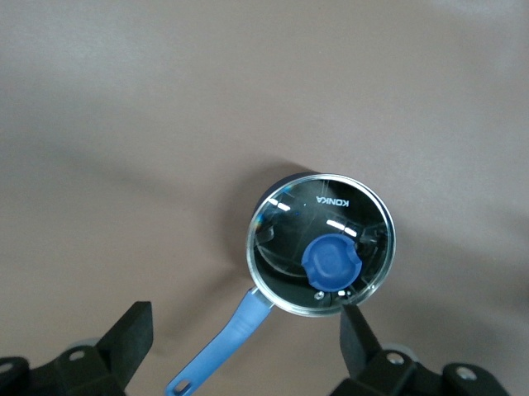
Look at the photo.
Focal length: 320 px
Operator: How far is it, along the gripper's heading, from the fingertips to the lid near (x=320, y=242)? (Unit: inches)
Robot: About 6.0 in
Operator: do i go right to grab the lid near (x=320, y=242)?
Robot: Yep
